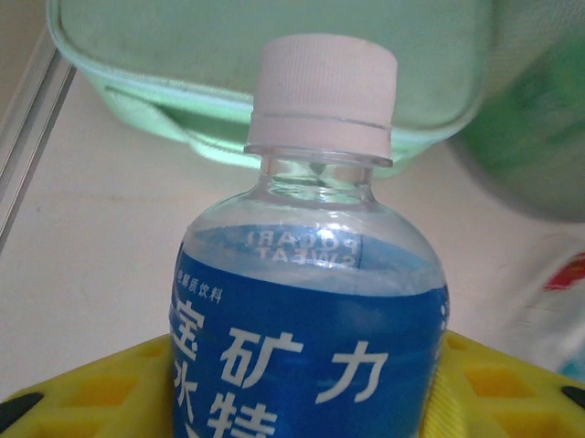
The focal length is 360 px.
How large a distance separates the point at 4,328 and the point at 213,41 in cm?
23.5

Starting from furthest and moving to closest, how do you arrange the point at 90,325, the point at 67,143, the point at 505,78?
1. the point at 67,143
2. the point at 90,325
3. the point at 505,78

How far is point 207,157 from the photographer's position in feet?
0.895

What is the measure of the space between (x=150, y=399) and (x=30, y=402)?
2.0 centimetres

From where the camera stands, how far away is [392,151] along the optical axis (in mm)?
231

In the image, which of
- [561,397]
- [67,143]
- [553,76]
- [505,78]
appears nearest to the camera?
[561,397]

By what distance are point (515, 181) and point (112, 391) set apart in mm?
268

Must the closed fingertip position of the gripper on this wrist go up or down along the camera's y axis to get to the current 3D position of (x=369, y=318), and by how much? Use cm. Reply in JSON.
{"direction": "up", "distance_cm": 1.9}

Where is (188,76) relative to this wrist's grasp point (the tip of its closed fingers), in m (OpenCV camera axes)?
(-0.058, -0.112, 0.099)

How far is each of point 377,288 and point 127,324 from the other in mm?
239

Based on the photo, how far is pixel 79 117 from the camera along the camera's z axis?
274 mm

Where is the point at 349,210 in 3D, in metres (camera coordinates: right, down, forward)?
(0.011, -0.002, 0.071)

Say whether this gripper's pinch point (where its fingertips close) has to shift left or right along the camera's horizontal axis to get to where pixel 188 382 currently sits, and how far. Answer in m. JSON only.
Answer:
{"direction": "left", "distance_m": 0.020}

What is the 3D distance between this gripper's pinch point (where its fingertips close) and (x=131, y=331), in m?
0.199

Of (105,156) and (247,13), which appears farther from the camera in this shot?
(105,156)

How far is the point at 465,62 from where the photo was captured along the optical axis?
0.690 feet

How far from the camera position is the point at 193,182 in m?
0.274

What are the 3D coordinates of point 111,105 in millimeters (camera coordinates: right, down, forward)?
(-124, -77, 243)

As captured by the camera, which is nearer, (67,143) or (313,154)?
(313,154)

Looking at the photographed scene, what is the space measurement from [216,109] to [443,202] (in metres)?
0.194

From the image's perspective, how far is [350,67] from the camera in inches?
2.77

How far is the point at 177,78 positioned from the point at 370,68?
150mm

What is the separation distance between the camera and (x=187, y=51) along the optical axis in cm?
19.5

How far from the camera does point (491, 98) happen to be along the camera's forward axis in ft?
0.771

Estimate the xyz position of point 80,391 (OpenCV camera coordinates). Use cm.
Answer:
(-4.1, 3.3, 6.9)

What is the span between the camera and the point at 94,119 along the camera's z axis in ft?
0.903

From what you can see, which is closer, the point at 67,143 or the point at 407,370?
the point at 407,370
